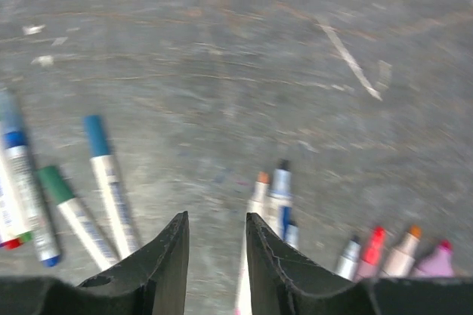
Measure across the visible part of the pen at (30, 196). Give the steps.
Actual span ≈ 13.9 cm
Edge pixels: (0, 89), (50, 266)
Span in pixels = √((50 − 0)² + (266 − 89)²) = 184 px
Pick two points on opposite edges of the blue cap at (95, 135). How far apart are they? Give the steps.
Actual span ≈ 3.1 cm
Edge pixels: (90, 115), (101, 155)
Span in pixels = √((101 − 90)² + (155 − 115)²) = 41 px
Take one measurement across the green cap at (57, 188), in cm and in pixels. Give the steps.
Actual span ≈ 3.0 cm
Edge pixels: (43, 167), (65, 201)
Span in pixels = √((65 − 43)² + (201 − 167)²) = 40 px
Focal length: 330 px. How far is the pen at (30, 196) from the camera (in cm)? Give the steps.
Distance from the camera = focal length × actual span ÷ span in pixels = 330 × 13.9 ÷ 184 = 24.9 cm
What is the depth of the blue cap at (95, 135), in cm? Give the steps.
Distance from the camera = focal length × actual span ÷ span in pixels = 330 × 3.1 ÷ 41 = 25.0 cm
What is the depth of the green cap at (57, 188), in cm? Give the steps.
Distance from the camera = focal length × actual span ÷ span in pixels = 330 × 3.0 ÷ 40 = 24.8 cm
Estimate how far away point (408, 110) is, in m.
0.222
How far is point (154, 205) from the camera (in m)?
0.241
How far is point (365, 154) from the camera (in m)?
0.226
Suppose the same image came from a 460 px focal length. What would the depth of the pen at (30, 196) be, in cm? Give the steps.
Distance from the camera = focal length × actual span ÷ span in pixels = 460 × 13.9 ÷ 184 = 34.8 cm
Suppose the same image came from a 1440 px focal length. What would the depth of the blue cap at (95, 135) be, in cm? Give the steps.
Distance from the camera = focal length × actual span ÷ span in pixels = 1440 × 3.1 ÷ 41 = 108.9 cm
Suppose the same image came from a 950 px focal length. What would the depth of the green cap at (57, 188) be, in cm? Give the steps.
Distance from the camera = focal length × actual span ÷ span in pixels = 950 × 3.0 ÷ 40 = 71.2 cm
